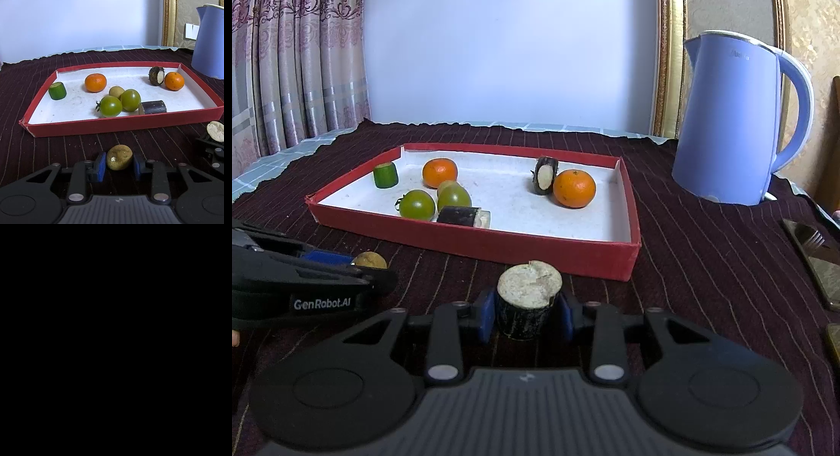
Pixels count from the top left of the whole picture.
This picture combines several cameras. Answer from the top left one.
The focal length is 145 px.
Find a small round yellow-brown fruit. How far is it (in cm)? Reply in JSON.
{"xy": [119, 160], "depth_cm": 13.6}
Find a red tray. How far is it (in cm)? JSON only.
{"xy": [126, 125], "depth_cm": 19.2}
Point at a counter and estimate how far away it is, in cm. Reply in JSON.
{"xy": [4, 146], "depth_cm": 17.9}
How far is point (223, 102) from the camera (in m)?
0.199
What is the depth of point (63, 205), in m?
0.056
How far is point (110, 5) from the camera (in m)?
0.643
